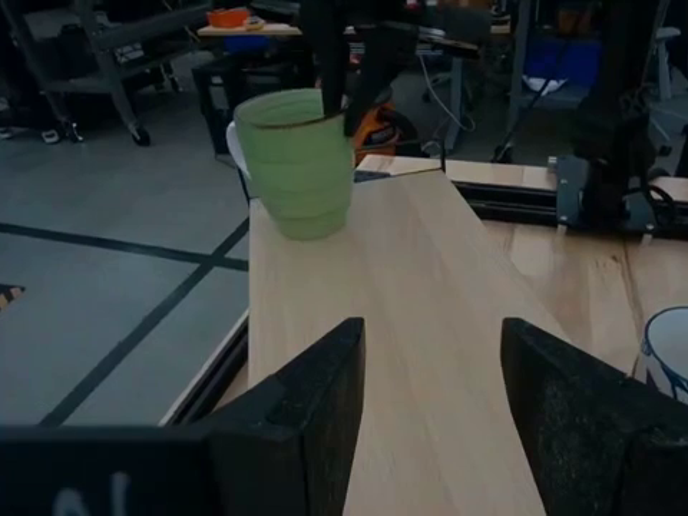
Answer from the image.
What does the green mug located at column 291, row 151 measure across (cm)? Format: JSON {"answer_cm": 8.3}
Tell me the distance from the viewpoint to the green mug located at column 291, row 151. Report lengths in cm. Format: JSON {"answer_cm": 32.8}
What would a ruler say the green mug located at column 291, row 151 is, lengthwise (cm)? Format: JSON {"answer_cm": 12.1}
